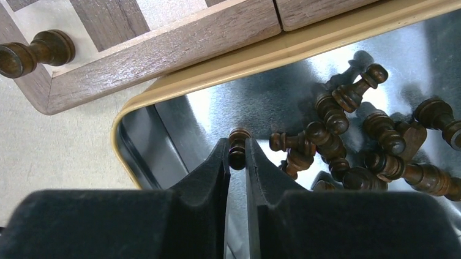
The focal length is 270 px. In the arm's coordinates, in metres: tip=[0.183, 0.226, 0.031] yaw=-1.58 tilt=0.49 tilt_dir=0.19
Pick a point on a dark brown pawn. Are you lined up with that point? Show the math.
Dark brown pawn: pixel (433, 113)
Going straight down, the gripper lands at: (241, 126)
Offset right in the image ≈ 0.106 m
Offset up in the image ≈ 0.018 m
Image right, in the arm's axes = (cos(yaw), sin(yaw)) = (cos(-1.58), sin(-1.58)) = (-0.009, -1.000)
Image up, in the arm's axes = (-sin(yaw), cos(yaw)) = (1.000, -0.009)
Move = offset right * image right + offset up * image up = 0.106 * (-0.009, -1.000) + 0.018 * (1.000, -0.009) = (0.017, -0.106) m
New position = tip + move = (0.183, 0.226) + (0.017, -0.106) = (0.200, 0.120) m
Length of the move = sqrt(0.017^2 + (-0.106)^2) = 0.107 m
Lined up (within 0.02 m)? 0.107 >= 0.02, so no
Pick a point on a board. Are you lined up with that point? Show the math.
Board: pixel (150, 18)
Going straight down, the gripper lands at: (241, 126)
Offset right in the image ≈ -0.040 m
Offset up in the image ≈ 0.067 m
Image right, in the arm's axes = (cos(yaw), sin(yaw)) = (cos(-1.58), sin(-1.58)) = (-0.009, -1.000)
Image up, in the arm's axes = (-sin(yaw), cos(yaw)) = (1.000, -0.009)
Move = offset right * image right + offset up * image up = -0.040 * (-0.009, -1.000) + 0.067 * (1.000, -0.009) = (0.067, 0.039) m
New position = tip + move = (0.183, 0.226) + (0.067, 0.039) = (0.250, 0.265) m
Length of the move = sqrt(0.067^2 + 0.039^2) = 0.078 m
Lined up (within 0.02 m)? 0.078 >= 0.02, so no
